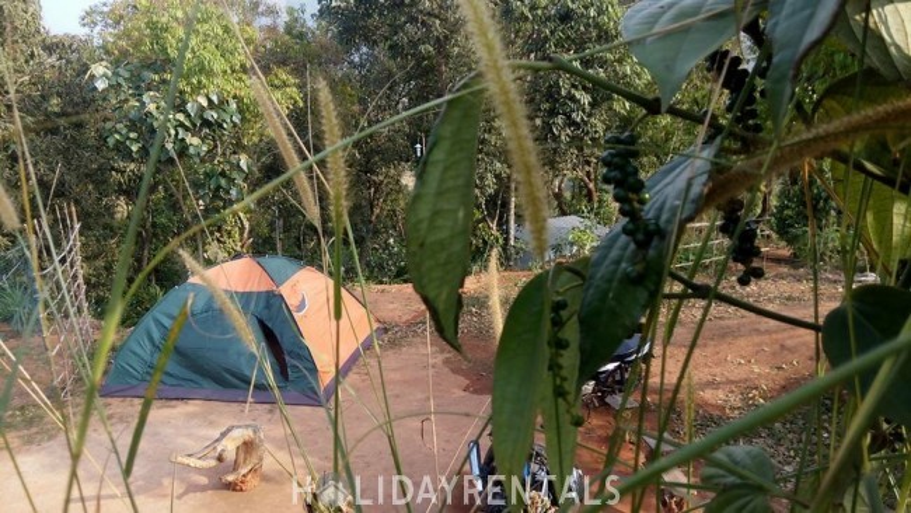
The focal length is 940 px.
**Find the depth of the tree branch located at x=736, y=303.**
22.0 inches.

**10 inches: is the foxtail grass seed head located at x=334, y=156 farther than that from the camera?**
Yes.

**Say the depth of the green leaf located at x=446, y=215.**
21.1 inches.

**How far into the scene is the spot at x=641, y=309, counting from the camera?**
19.9 inches.

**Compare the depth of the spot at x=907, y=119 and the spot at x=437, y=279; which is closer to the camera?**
The spot at x=907, y=119.

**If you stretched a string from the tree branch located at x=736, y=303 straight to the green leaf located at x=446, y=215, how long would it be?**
7.2 inches.

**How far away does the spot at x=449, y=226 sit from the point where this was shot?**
21.2 inches.

